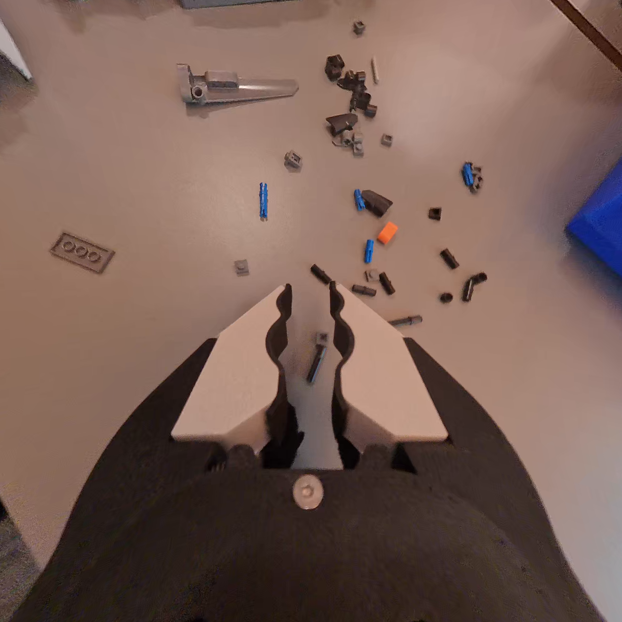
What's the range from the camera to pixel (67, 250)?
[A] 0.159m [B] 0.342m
A

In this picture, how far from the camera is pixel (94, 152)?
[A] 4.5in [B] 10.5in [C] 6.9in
C

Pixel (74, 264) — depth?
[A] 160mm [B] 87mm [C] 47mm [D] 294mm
A

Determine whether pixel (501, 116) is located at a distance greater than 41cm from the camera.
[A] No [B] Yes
A

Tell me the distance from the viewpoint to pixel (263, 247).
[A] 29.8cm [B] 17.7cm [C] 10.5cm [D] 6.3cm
B

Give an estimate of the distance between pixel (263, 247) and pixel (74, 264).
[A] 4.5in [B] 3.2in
A

